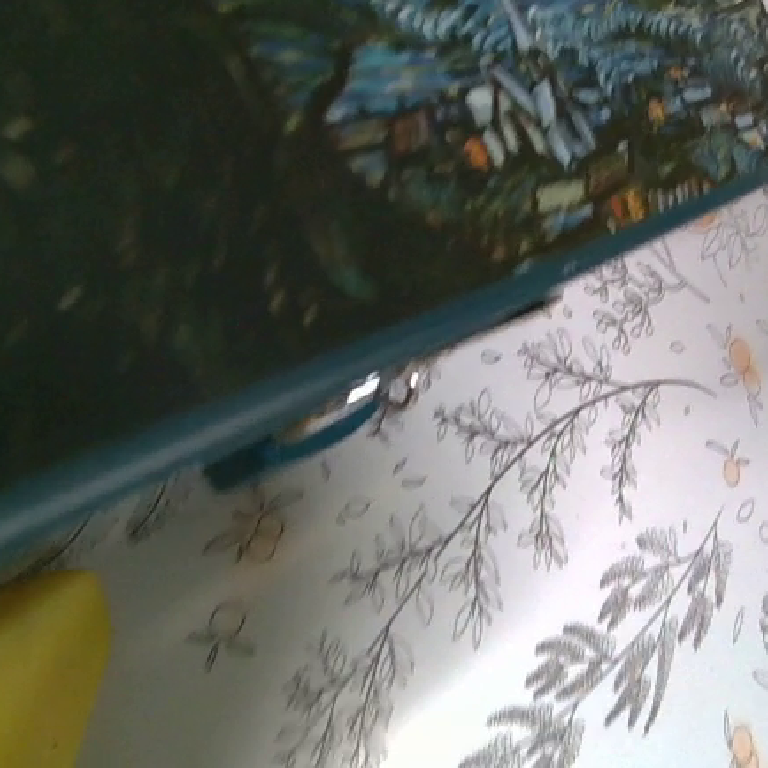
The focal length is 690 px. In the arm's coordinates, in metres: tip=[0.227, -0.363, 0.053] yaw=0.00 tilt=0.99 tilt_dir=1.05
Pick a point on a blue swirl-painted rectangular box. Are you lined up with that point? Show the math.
Blue swirl-painted rectangular box: pixel (565, 131)
Going straight down, the gripper lands at: (314, 599)
Gap right in the image ~ -0.012 m, ignoring height (the point only appears right of the landing spot because of the viewpoint)
Gap up in the image ~ 0.046 m
Image right, in the arm's axes = (cos(yaw), sin(yaw)) = (cos(0.00), sin(0.00)) = (1.000, 0.000)
Image up, in the arm's axes = (-sin(yaw), cos(yaw)) = (0.000, 1.000)
Move = gap right * image right + gap up * image up = -0.012 * (1.000, 0.000) + 0.046 * (0.000, 1.000) = (-0.012, 0.046) m
New position = tip + move = (0.227, -0.363) + (-0.012, 0.046) = (0.215, -0.317) m
Distance to move = sqrt((-0.012)**2 + 0.046**2) = 0.048 m
Lined up (within 0.02 m)? 0.048 >= 0.02, so no
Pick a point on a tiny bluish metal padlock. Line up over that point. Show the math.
Tiny bluish metal padlock: pixel (338, 420)
Going straight down, the gripper lands at: (314, 599)
Gap right in the image ~ -0.012 m, ignoring height (the point only appears right of the landing spot because of the viewpoint)
Gap up in the image ~ 0.024 m
Image right, in the arm's axes = (cos(yaw), sin(yaw)) = (cos(0.00), sin(0.00)) = (1.000, 0.000)
Image up, in the arm's axes = (-sin(yaw), cos(yaw)) = (0.000, 1.000)
Move = gap right * image right + gap up * image up = -0.012 * (1.000, 0.000) + 0.024 * (0.000, 1.000) = (-0.012, 0.024) m
New position = tip + move = (0.227, -0.363) + (-0.012, 0.024) = (0.215, -0.339) m
Distance to move = sqrt((-0.012)**2 + 0.024**2) = 0.027 m
Already lined up (within 0.02 m)? 0.027 >= 0.02, so no
